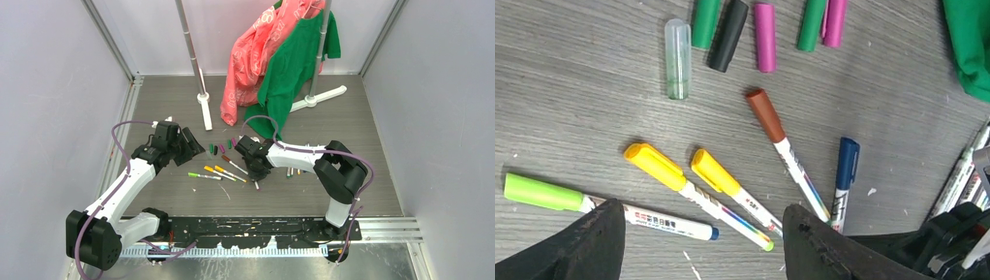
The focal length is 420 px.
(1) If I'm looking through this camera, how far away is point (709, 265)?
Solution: 11.8 in
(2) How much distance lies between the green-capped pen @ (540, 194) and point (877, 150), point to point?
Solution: 10.6 in
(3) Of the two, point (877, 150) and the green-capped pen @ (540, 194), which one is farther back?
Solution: point (877, 150)
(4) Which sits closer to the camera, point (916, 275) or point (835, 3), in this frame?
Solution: point (916, 275)
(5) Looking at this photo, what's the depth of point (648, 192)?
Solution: 10.0 in
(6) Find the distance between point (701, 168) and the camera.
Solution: 10.2 in
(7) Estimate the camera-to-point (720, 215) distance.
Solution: 11.0 in
